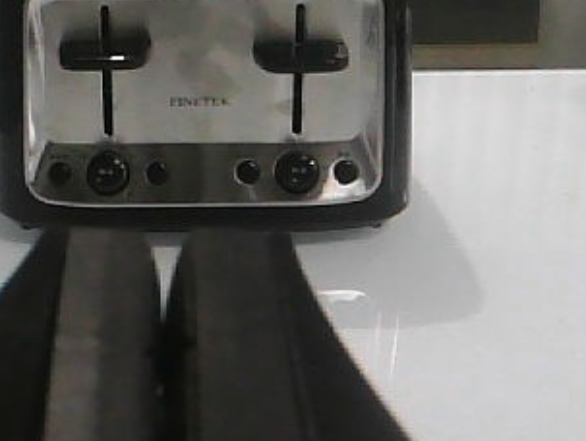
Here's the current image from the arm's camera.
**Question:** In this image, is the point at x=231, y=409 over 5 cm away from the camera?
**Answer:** yes

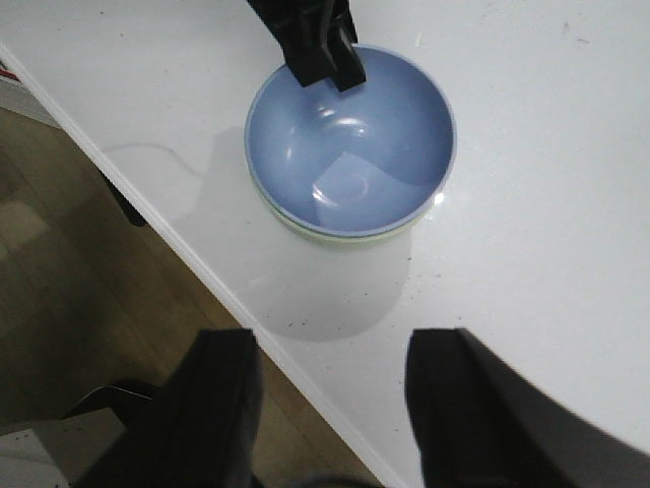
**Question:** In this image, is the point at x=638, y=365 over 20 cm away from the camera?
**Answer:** yes

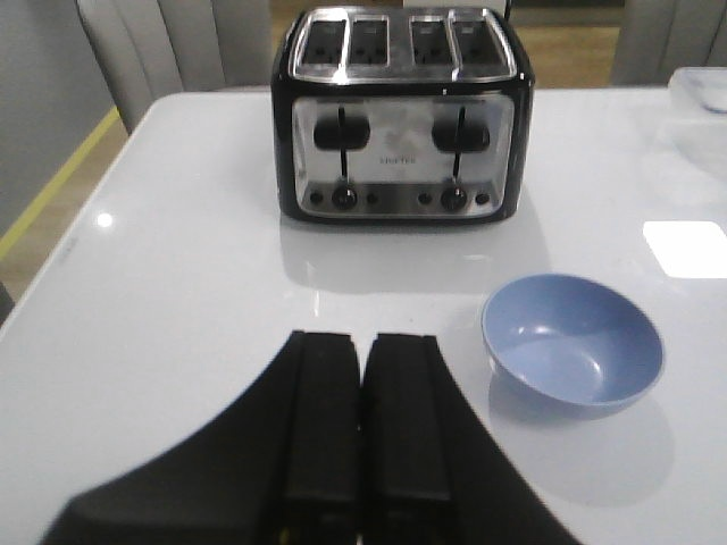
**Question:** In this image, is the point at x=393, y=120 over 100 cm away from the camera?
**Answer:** no

